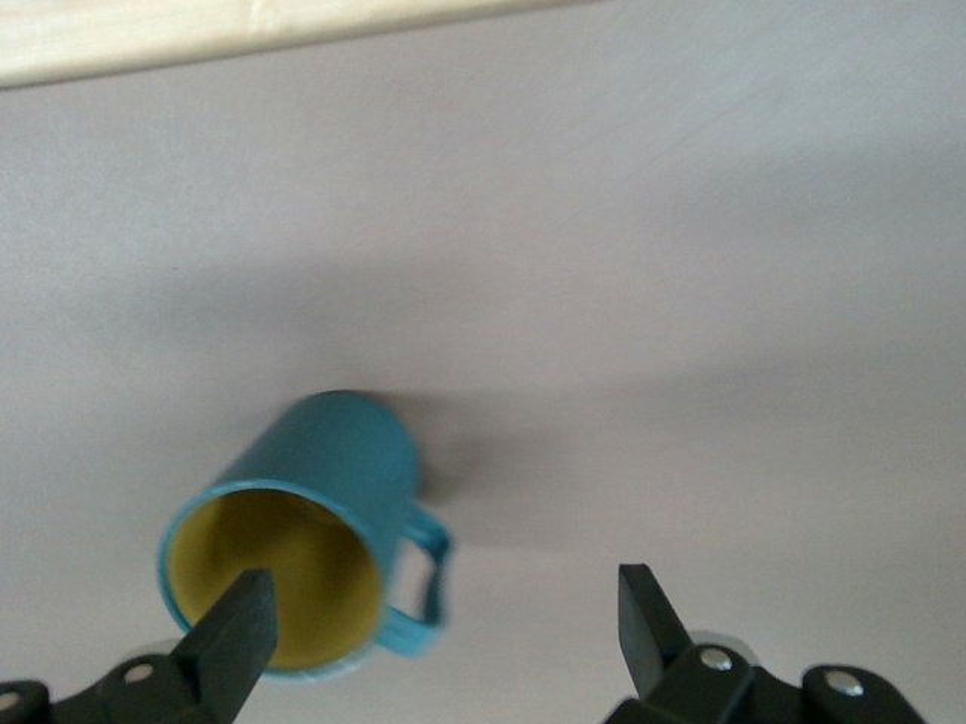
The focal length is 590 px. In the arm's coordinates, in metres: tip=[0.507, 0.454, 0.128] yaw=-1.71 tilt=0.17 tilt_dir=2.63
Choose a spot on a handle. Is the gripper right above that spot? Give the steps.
Handle: at (408, 637)
Spot straight below the gripper: (479, 410)
Offset right in the image ≈ -0.025 m
Offset up in the image ≈ -0.073 m
Image right, in the arm's axes = (cos(yaw), sin(yaw)) = (cos(-1.71), sin(-1.71)) = (-0.139, -0.990)
Image up, in the arm's axes = (-sin(yaw), cos(yaw)) = (0.990, -0.139)
Move = offset right × image right + offset up × image up = -0.025 × (-0.139, -0.990) + (-0.073) × (0.990, -0.139) = (-0.069, 0.035) m
Target = tip + move = (0.507, 0.454) + (-0.069, 0.035) = (0.438, 0.489) m
Length of the move = √((-0.069)² + 0.035²) = 0.077 m
Lined up (within 0.02 m)? 0.077 ≥ 0.02, so no
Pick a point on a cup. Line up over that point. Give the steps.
Cup: at (287, 524)
Spot straight below the gripper: (479, 410)
Offset right in the image ≈ -0.089 m
Offset up in the image ≈ -0.046 m
Image right, in the arm's axes = (cos(yaw), sin(yaw)) = (cos(-1.71), sin(-1.71)) = (-0.139, -0.990)
Image up, in the arm's axes = (-sin(yaw), cos(yaw)) = (0.990, -0.139)
Move = offset right × image right + offset up × image up = -0.089 × (-0.139, -0.990) + (-0.046) × (0.990, -0.139) = (-0.033, 0.095) m
Target = tip + move = (0.507, 0.454) + (-0.033, 0.095) = (0.474, 0.549) m
Length of the move = √((-0.033)² + 0.095²) = 0.101 m
Lined up to begin with (within 0.02 m)? 0.101 ≥ 0.02, so no
